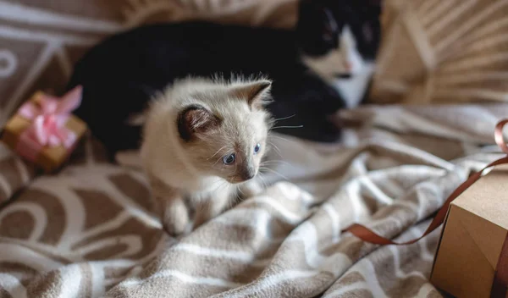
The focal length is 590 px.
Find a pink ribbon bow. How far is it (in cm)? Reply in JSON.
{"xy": [48, 123], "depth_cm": 54.8}
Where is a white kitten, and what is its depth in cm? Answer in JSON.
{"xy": [203, 146], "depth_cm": 44.3}
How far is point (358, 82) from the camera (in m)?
0.64
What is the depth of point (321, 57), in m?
0.61
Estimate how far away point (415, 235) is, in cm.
47.7
